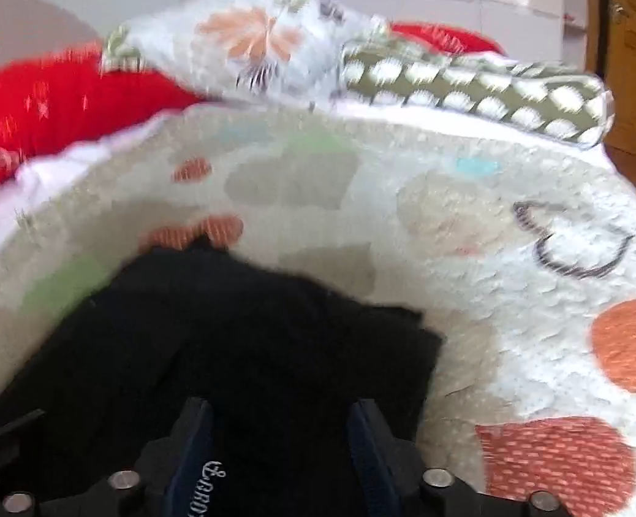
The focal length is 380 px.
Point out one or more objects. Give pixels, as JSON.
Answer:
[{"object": "waistband lettering", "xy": [193, 506]}]

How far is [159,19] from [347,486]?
729 mm

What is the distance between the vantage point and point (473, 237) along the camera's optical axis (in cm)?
26.7

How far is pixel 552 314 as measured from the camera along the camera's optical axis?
0.20 metres

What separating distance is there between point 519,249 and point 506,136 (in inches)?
10.24

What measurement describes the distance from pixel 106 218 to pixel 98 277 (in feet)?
0.34

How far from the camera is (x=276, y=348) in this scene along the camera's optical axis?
14.8 cm

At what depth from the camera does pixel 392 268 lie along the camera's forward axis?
24.8cm

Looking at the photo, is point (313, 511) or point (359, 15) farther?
point (359, 15)

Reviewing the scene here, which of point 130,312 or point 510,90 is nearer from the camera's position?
point 130,312

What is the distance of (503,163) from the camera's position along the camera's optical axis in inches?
14.58

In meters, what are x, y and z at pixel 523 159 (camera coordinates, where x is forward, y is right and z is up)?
(0.382, 0.239, 0.121)

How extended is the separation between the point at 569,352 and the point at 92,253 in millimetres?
370

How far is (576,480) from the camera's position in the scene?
0.12 meters

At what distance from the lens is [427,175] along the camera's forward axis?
1.118ft

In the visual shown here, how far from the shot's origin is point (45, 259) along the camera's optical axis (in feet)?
0.99

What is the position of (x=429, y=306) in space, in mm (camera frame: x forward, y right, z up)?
(214, 66, -27)

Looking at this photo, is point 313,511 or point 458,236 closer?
point 313,511
